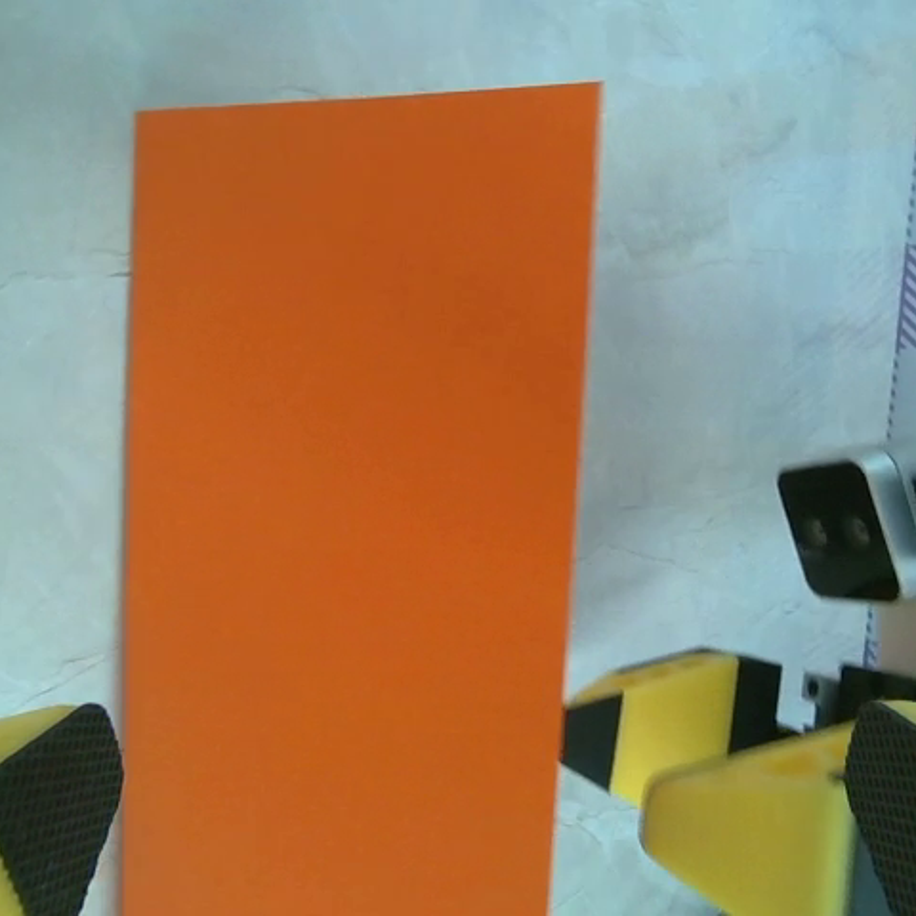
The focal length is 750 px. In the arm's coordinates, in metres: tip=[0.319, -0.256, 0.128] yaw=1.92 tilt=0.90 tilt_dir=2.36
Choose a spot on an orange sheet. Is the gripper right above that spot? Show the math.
Orange sheet: at (359, 271)
Going straight down, the gripper lands at: (106, 587)
Error right in the image ≈ 0.031 m
Error up in the image ≈ 0.065 m
Image right, in the arm's axes = (cos(yaw), sin(yaw)) = (cos(1.92), sin(1.92)) = (-0.342, 0.940)
Image up, in the arm's axes = (-sin(yaw), cos(yaw)) = (-0.940, -0.342)
Move = error right × image right + error up × image up = 0.031 × (-0.342, 0.940) + 0.065 × (-0.940, -0.342) = (-0.072, 0.007) m
New position = tip + move = (0.319, -0.256) + (-0.072, 0.007) = (0.247, -0.249) m
Length of the move = √((-0.072)² + 0.007²) = 0.072 m
Lined up (within 0.02 m)? 0.072 ≥ 0.02, so no
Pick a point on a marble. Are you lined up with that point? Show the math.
Marble: at (762, 115)
Going straight down, the gripper lands at: (106, 587)
Error right in the image ≈ 0.326 m
Error up in the image ≈ 0.175 m
Image right, in the arm's axes = (cos(yaw), sin(yaw)) = (cos(1.92), sin(1.92)) = (-0.342, 0.940)
Image up, in the arm's axes = (-sin(yaw), cos(yaw)) = (-0.940, -0.342)
Move = error right × image right + error up × image up = 0.326 × (-0.342, 0.940) + 0.175 × (-0.940, -0.342) = (-0.276, 0.247) m
New position = tip + move = (0.319, -0.256) + (-0.276, 0.247) = (0.043, -0.009) m
Length of the move = √((-0.276)² + 0.247²) = 0.370 m
Lined up (within 0.02 m)? 0.370 ≥ 0.02, so no
